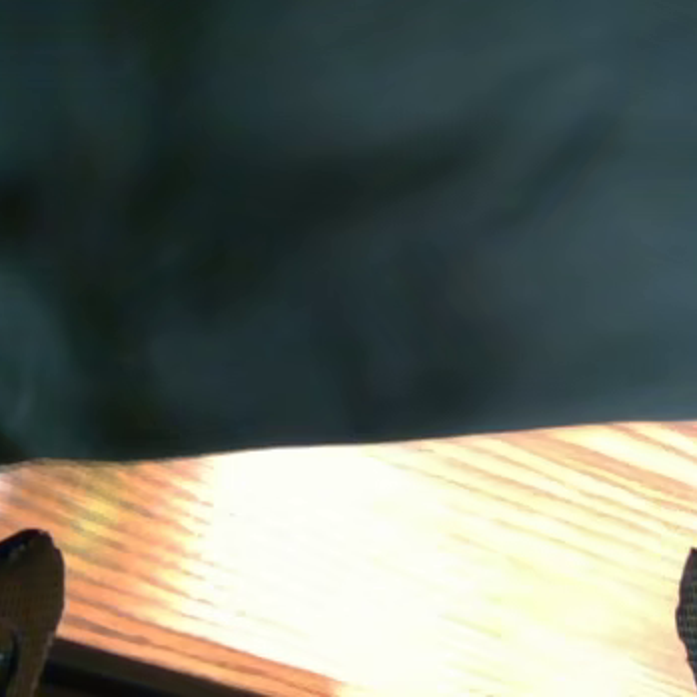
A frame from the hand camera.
Operator: what in-plane offset gets the end effector aligned with the black fabric located at (158, 218) in the wrist cam view
In centimeters, please.
Robot: Left 4cm and up 4cm
